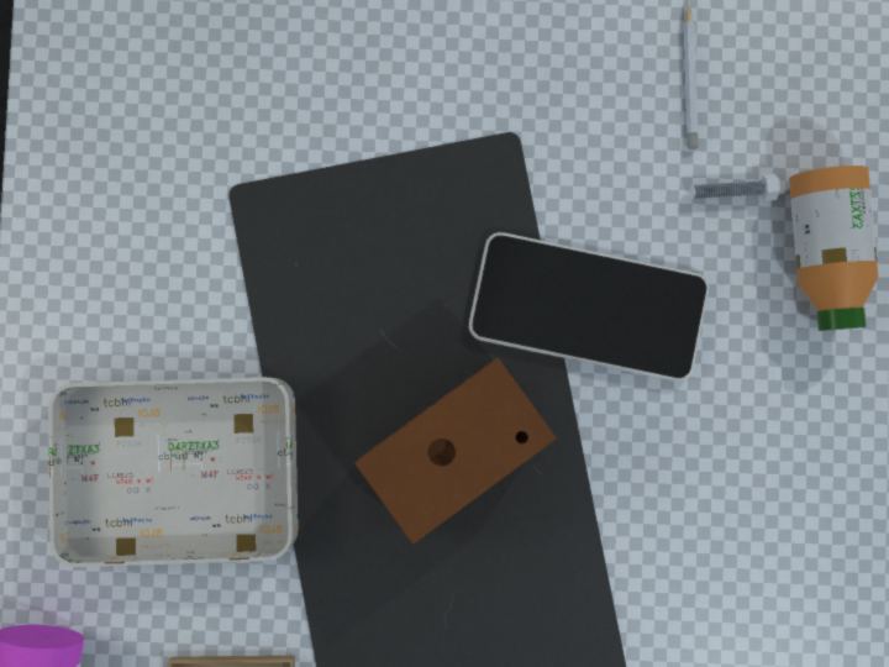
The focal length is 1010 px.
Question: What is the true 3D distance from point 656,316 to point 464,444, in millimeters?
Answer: 164 millimeters.

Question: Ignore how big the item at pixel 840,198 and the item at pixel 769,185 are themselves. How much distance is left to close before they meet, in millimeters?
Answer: 6 millimeters.

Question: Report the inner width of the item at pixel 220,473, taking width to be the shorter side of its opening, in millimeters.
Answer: 115 millimeters.

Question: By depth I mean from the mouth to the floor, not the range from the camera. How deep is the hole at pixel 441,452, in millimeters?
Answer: 9 millimeters.

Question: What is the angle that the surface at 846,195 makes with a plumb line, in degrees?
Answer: 89°.

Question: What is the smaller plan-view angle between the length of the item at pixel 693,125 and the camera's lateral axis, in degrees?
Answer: 89°.

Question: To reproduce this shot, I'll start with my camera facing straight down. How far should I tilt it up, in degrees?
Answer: 3°.

